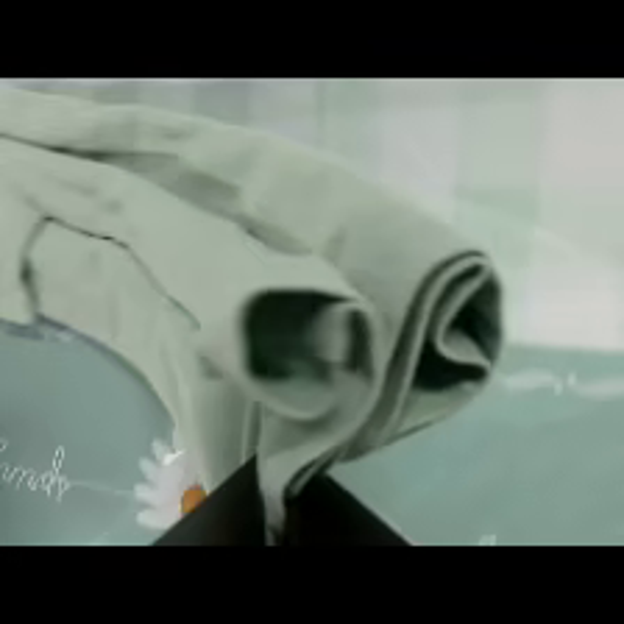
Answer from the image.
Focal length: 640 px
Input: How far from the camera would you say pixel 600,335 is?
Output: 0.30m
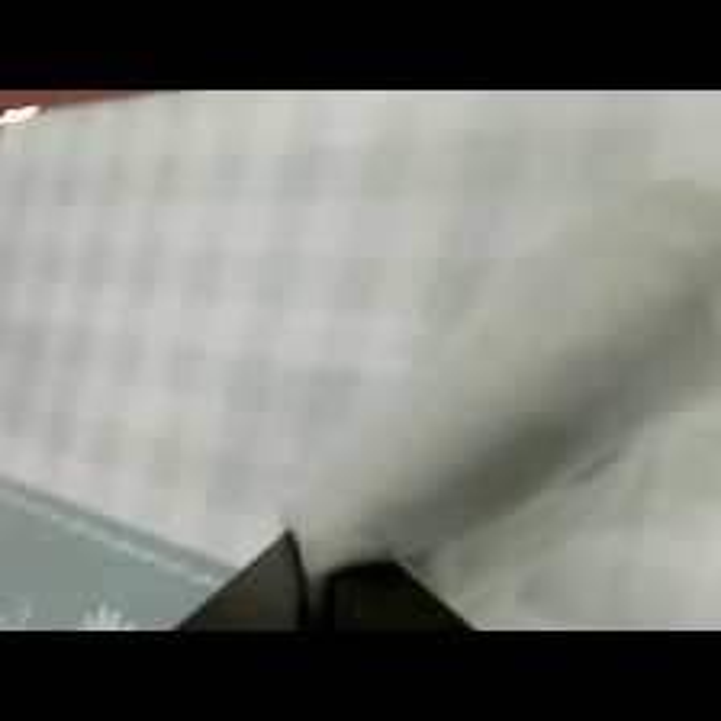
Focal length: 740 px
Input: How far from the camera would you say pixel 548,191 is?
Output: 0.44m
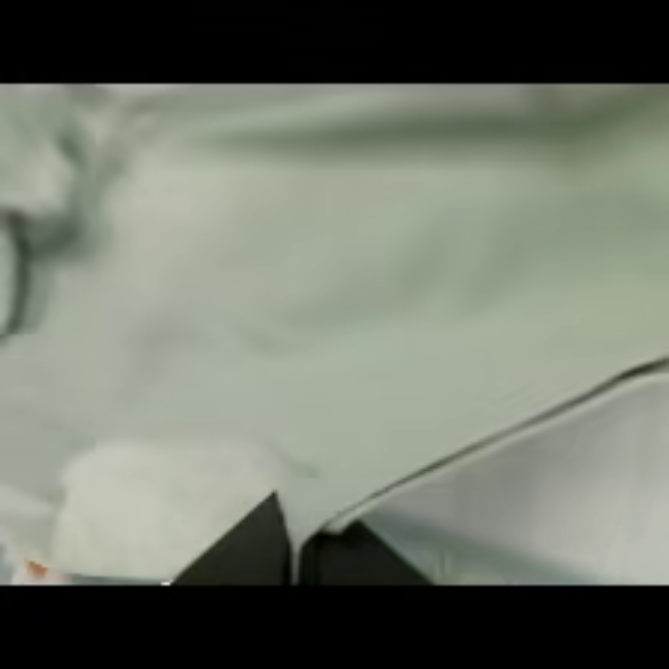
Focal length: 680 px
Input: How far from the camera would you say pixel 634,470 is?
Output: 0.29m
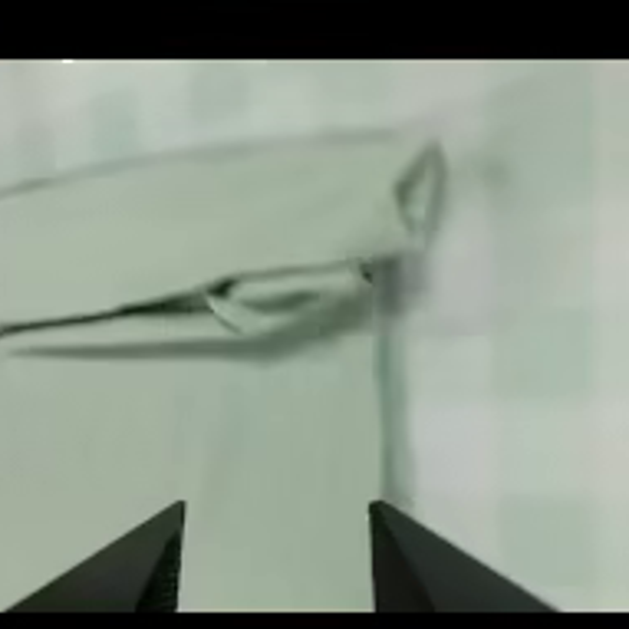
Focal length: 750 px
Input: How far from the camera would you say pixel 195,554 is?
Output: 0.42m
